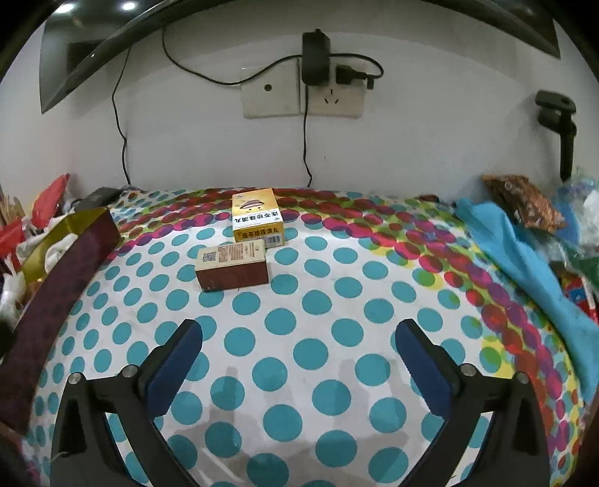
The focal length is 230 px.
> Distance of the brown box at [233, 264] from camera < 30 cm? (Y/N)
Y
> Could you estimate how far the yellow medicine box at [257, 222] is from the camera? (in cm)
About 22.4 cm
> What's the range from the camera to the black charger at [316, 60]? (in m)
About 0.190 m
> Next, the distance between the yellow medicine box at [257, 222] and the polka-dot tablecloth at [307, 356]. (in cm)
About 13.6 cm
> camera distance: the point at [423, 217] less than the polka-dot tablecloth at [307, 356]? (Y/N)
N
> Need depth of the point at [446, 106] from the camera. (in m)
About 0.223 m
